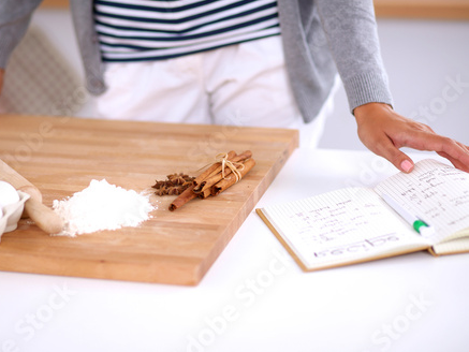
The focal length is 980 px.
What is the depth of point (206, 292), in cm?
99.1
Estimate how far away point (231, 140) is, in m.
1.362
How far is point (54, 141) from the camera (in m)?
1.370
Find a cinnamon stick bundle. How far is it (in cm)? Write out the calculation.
Position in the image: (217, 177)
Edge pixels: (169, 208), (251, 155)
Span in the image = √((251 − 169)² + (208 − 155)²) = 98 px
Physical span ≈ 11.8 cm
Depth = focal length × physical span ÷ span in the image = 980 × 11.8 ÷ 98 = 118.0 cm
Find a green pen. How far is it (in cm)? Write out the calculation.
Position in the image: (406, 215)
Edge pixels: (381, 195), (427, 234)
Span in the image = √((427 − 381)² + (234 − 195)²) = 60 px
Physical span ≈ 6.6 cm
Depth = focal length × physical span ÷ span in the image = 980 × 6.6 ÷ 60 = 107.8 cm
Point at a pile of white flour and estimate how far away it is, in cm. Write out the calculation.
Position in the image: (102, 208)
Edge pixels: (57, 213), (150, 204)
Span in the image = √((150 − 57)² + (213 − 204)²) = 93 px
Physical span ≈ 10.5 cm
Depth = focal length × physical span ÷ span in the image = 980 × 10.5 ÷ 93 = 110.6 cm
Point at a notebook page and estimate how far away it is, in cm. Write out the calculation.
Position in the image: (340, 226)
Edge pixels: (265, 216), (426, 242)
Span in the image = √((426 − 265)² + (242 − 216)²) = 163 px
Physical span ≈ 18.0 cm
Depth = focal length × physical span ÷ span in the image = 980 × 18.0 ÷ 163 = 108.2 cm
